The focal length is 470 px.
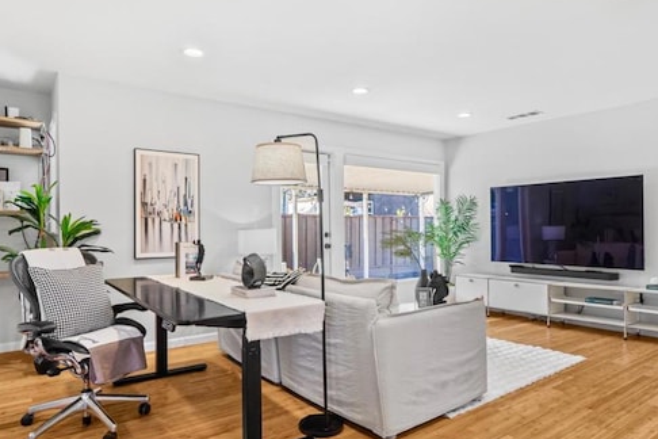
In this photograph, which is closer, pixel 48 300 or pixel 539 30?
pixel 48 300

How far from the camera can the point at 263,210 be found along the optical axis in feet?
16.8

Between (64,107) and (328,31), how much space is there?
2425 millimetres

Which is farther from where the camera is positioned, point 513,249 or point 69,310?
point 513,249

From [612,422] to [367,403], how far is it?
58.0 inches

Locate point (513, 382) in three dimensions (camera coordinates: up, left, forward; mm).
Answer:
(-1179, -1334, 3374)

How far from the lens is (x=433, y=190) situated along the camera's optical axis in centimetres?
707

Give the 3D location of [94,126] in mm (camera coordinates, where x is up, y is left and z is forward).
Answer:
(819, 2077, 4132)

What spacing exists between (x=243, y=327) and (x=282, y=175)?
100 centimetres

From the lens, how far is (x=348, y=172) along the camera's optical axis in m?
6.42

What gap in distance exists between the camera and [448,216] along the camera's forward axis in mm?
6567

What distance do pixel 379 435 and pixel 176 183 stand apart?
309 centimetres

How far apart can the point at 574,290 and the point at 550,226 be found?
791 millimetres

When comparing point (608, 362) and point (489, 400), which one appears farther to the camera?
point (608, 362)

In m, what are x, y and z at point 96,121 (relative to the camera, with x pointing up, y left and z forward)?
(0.87, 2.06, 4.15)

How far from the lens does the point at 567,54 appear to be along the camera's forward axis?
11.9 feet

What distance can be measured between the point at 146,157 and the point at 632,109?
16.6ft

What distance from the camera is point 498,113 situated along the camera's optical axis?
5444mm

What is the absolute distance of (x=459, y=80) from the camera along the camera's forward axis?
425cm

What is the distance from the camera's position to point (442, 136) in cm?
681

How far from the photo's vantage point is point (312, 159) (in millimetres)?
5577

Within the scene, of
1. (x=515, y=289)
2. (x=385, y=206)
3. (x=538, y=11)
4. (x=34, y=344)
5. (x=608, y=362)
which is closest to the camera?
(x=34, y=344)

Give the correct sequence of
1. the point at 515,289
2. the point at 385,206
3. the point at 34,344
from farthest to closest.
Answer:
the point at 385,206, the point at 515,289, the point at 34,344
